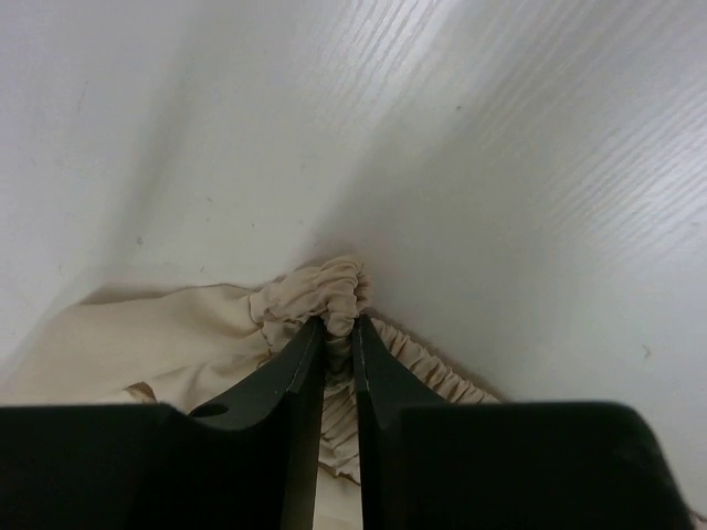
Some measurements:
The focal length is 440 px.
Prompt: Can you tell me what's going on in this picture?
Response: A dark two-fingered gripper is pinching a gathered piece of beige fabric over a pale, whitish surface.

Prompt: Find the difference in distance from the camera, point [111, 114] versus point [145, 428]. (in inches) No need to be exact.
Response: 5 inches

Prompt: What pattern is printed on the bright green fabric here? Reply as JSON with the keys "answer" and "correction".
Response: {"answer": null, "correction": "The fabric is beige, not bright green, and no printed pattern is visible on it."}

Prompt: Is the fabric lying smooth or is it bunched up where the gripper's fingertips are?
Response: Bunched up

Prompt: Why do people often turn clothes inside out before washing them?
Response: It helps protect the outer side from fading and rubbing in the wash.

